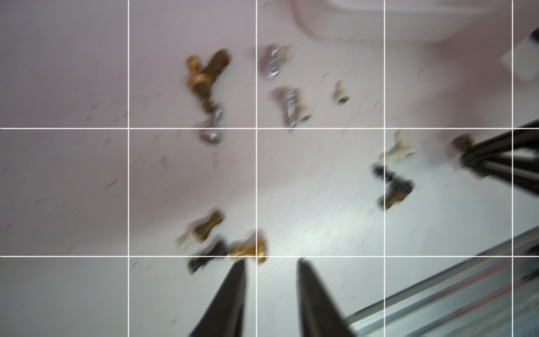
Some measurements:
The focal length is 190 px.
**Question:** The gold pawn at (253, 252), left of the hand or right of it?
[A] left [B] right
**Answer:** A

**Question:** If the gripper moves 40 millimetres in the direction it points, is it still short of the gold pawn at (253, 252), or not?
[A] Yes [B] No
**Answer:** A

